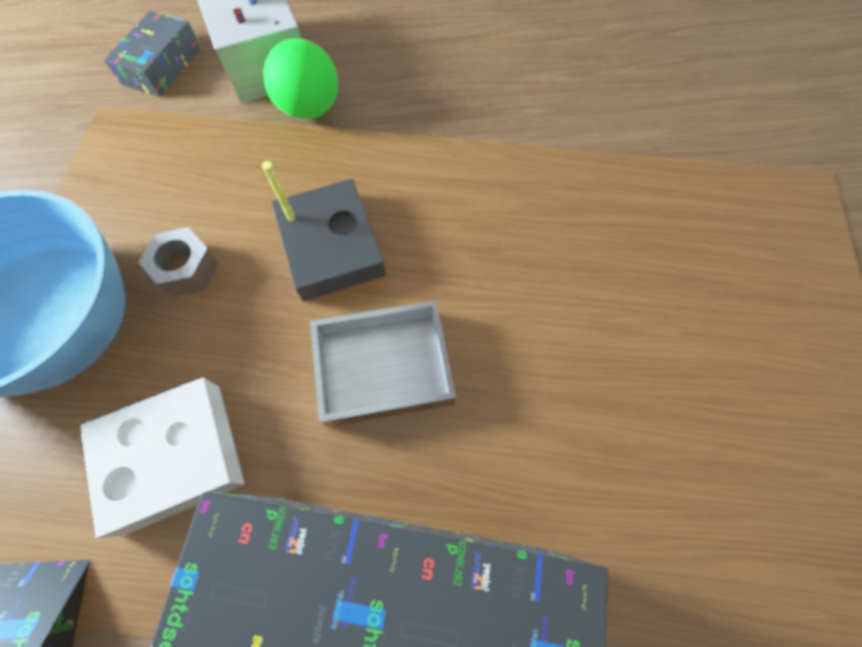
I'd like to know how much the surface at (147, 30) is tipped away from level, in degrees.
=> 0
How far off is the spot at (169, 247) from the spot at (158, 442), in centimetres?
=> 13.5
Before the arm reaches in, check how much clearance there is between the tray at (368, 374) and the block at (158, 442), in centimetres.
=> 5.5
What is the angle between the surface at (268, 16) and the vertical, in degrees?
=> 89
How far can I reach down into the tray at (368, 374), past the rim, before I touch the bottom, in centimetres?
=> 1.6
